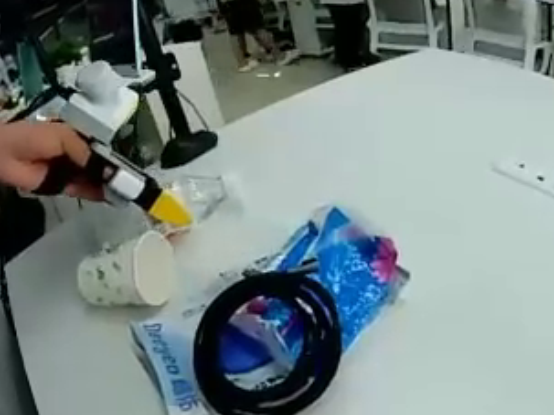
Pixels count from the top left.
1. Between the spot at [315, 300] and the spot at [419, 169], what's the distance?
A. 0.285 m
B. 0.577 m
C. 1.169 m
A. 0.285 m
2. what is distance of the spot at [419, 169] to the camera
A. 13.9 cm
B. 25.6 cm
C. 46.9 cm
C. 46.9 cm
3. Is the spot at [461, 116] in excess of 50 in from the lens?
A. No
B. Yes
A. No
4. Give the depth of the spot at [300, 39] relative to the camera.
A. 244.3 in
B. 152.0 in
B. 152.0 in
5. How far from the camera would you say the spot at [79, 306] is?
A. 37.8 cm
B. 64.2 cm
A. 37.8 cm
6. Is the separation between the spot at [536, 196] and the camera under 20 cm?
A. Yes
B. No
B. No
